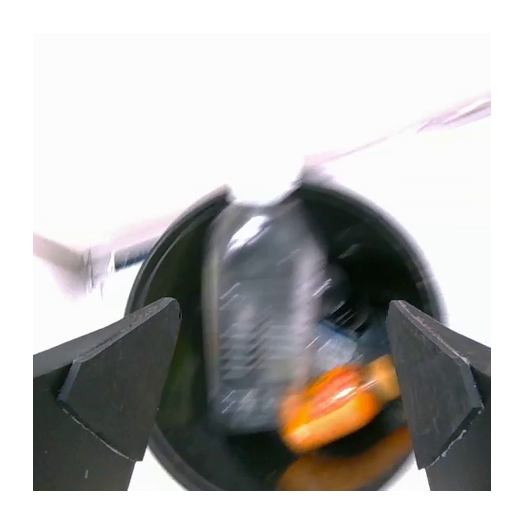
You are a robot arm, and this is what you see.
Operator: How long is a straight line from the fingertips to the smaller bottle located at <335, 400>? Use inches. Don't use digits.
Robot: Nine inches
